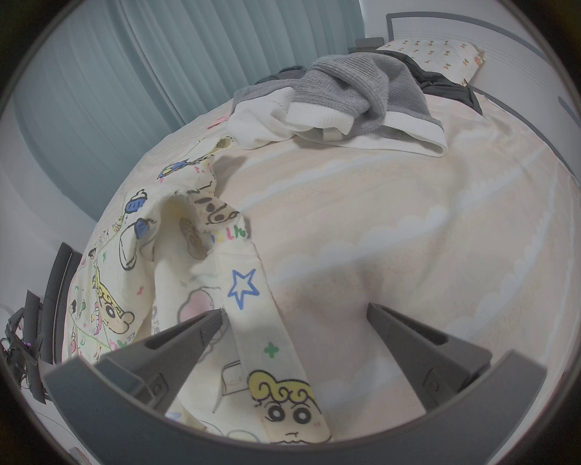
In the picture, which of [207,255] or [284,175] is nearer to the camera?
[207,255]

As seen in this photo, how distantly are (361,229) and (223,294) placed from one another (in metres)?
0.100

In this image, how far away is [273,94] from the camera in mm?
168

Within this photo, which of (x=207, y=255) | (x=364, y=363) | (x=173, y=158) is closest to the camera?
(x=364, y=363)

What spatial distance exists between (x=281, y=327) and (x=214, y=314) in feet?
0.133

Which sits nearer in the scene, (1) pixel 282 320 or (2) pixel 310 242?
(1) pixel 282 320

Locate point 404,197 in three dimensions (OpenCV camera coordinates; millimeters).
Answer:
(88, -27, 102)

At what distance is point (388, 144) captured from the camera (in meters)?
0.133

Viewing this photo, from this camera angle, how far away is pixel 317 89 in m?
0.112

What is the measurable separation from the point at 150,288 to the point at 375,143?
0.257 m

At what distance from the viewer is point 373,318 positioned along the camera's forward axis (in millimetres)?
68

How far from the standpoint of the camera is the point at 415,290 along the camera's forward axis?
0.231ft

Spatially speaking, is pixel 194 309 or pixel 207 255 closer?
pixel 194 309

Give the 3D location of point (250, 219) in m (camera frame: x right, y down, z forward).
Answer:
(-0.033, -0.011, 0.129)

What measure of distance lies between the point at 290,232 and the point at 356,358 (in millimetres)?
87

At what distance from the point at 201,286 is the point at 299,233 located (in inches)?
3.10

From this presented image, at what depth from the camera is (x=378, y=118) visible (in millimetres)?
117

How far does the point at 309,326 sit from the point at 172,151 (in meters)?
0.602

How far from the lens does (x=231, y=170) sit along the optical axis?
185 millimetres

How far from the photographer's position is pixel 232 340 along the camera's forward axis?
0.257 feet

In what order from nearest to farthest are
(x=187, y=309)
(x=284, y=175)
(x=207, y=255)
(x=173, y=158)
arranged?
1. (x=187, y=309)
2. (x=207, y=255)
3. (x=284, y=175)
4. (x=173, y=158)

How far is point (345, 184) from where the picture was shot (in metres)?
0.122

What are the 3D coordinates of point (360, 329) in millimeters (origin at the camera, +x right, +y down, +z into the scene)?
(37, 50, 69)
